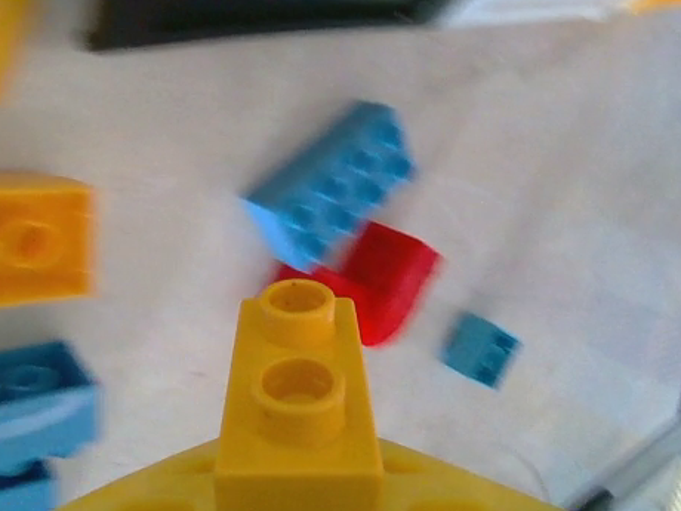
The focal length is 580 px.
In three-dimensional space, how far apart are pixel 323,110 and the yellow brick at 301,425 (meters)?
0.181
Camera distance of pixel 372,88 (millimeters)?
233
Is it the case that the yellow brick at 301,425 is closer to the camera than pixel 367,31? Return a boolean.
true
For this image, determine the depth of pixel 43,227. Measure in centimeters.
14.7
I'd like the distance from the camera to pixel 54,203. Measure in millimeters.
148
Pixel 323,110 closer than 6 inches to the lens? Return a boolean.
false
